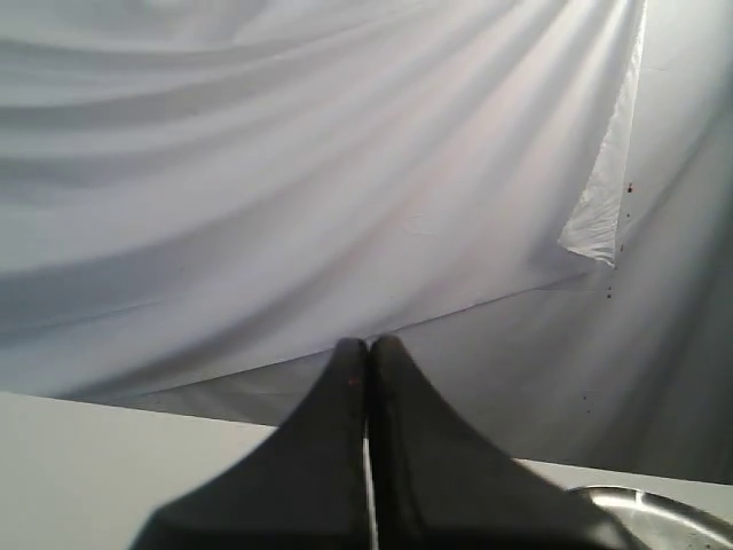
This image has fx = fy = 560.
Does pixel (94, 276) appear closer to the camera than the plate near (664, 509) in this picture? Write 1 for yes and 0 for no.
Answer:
0
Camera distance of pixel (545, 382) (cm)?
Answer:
137.4 centimeters.
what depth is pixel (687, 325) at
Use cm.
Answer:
139.6 centimeters.
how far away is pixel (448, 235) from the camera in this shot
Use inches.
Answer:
49.2 inches.
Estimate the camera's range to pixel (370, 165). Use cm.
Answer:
118.1 centimeters.
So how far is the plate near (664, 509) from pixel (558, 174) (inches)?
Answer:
30.6 inches.
